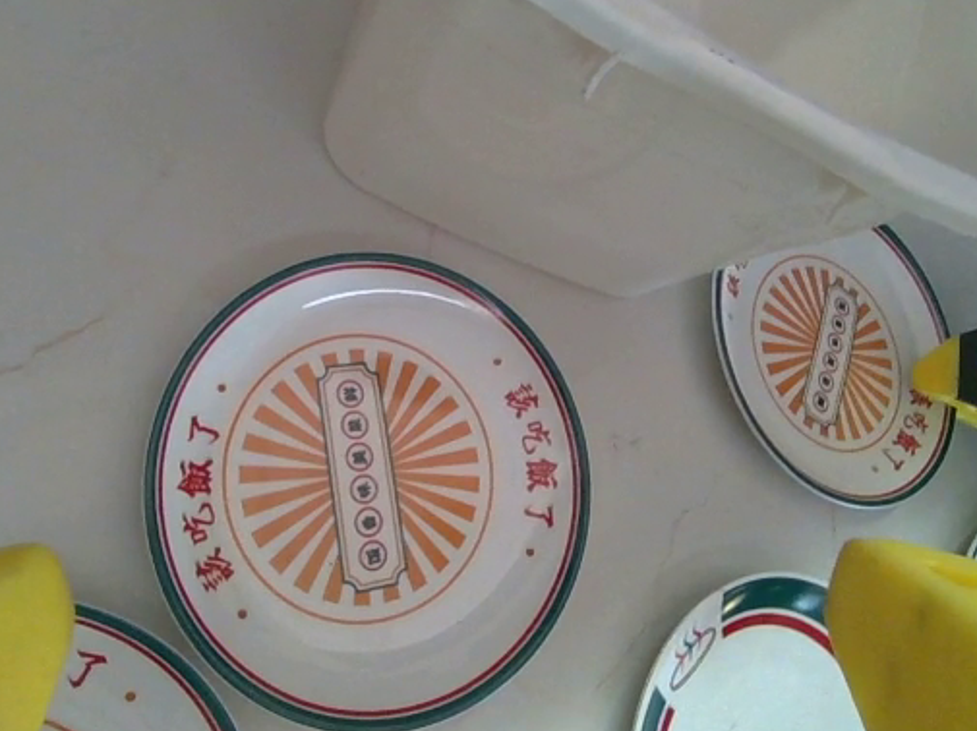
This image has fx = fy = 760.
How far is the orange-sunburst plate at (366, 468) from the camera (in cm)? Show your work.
True span ≈ 17.8 cm
Edges: (146, 494), (587, 494)
Span in pixels = 587 − 146 = 441 px
Depth = focal length × true span / span in pixels = 760 × 17.8 / 441 = 30.7 cm
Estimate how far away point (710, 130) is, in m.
0.220
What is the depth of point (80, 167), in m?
0.295
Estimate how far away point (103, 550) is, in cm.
26.3
